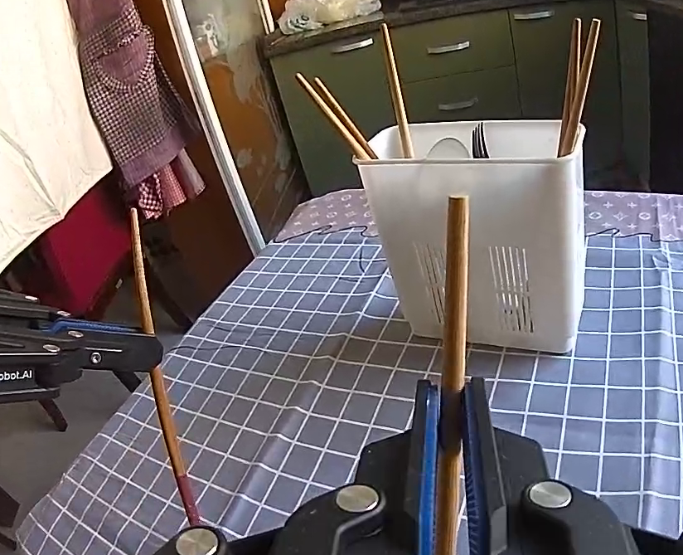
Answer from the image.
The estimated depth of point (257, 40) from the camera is 174 centimeters.
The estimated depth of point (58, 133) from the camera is 109 centimeters.
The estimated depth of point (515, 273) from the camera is 32 centimeters.
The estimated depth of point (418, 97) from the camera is 178 centimeters.
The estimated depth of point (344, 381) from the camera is 39 centimeters.
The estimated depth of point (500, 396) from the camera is 33 centimeters.
